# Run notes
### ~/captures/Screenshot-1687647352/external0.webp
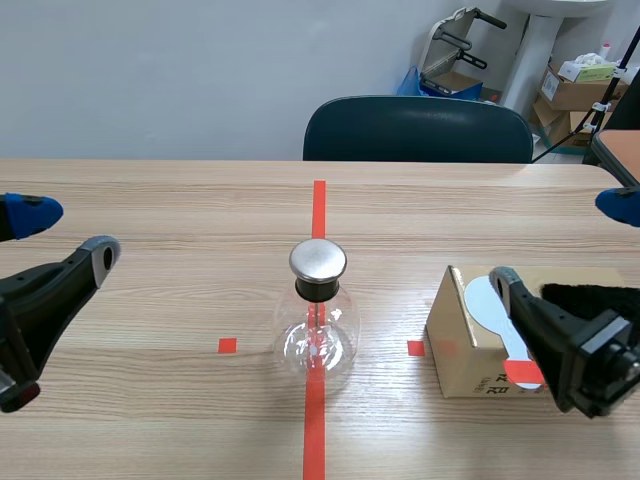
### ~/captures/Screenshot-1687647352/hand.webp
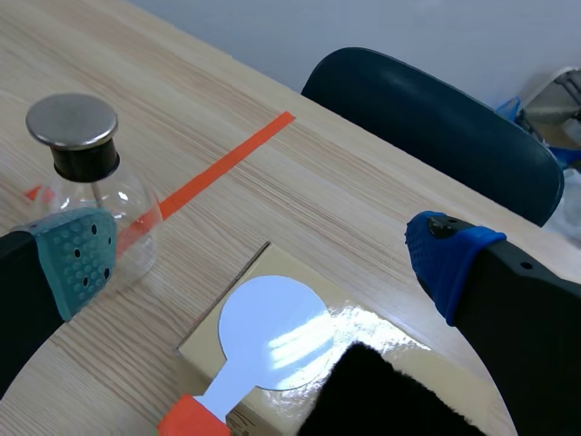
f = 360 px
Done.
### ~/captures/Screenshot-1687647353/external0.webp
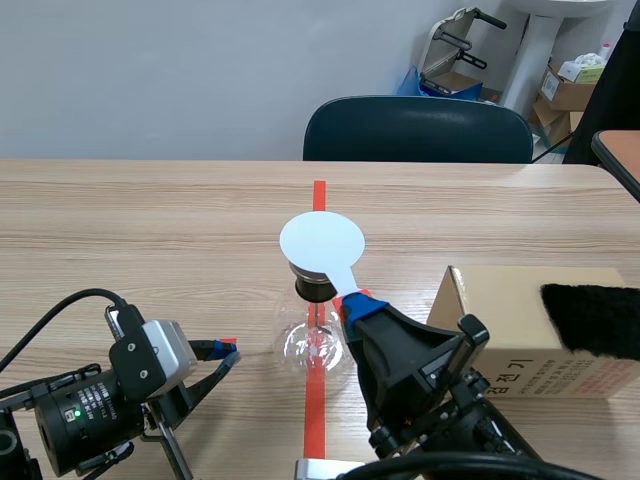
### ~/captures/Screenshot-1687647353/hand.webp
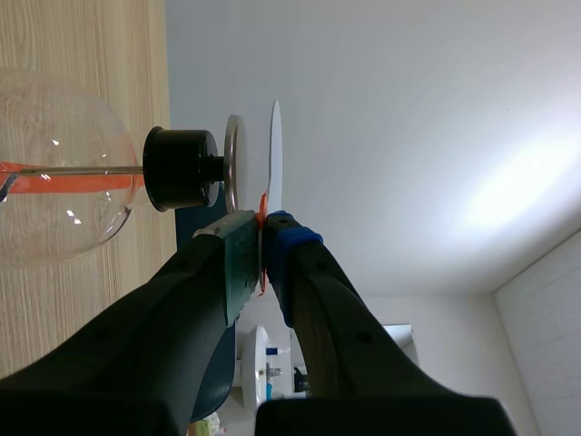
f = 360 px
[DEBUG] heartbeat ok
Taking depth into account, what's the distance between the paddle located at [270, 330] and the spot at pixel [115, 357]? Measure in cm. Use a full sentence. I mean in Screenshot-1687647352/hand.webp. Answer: The distance separating the paddle located at [270, 330] and the spot at pixel [115, 357] is roughly 15.0 cm.
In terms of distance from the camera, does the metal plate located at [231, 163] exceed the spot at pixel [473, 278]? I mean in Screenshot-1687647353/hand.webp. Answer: No.
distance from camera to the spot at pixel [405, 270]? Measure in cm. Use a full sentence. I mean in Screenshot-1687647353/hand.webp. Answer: From where the picture was taken, the spot at pixel [405, 270] is about 232.3 cm away.
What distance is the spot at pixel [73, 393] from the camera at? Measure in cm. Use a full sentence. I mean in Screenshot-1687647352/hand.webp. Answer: The depth of the spot at pixel [73, 393] is 25.5 cm.
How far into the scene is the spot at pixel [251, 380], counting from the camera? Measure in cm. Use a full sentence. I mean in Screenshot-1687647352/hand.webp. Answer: The camera's distance to the spot at pixel [251, 380] comes out to 18.9 cm.
